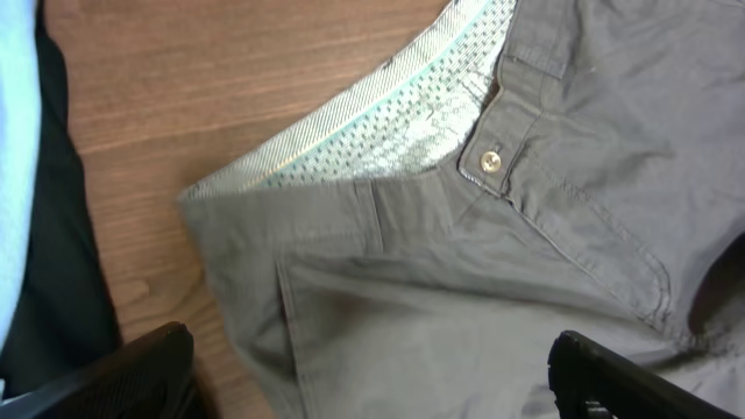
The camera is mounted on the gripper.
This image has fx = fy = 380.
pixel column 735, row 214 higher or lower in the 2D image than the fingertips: higher
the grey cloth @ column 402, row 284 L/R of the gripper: right
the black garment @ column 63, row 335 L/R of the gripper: left
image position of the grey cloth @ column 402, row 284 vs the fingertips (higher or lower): higher
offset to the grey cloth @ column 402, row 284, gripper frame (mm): right by 21, then down by 95, then forward by 150
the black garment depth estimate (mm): 226
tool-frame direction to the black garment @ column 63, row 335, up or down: down
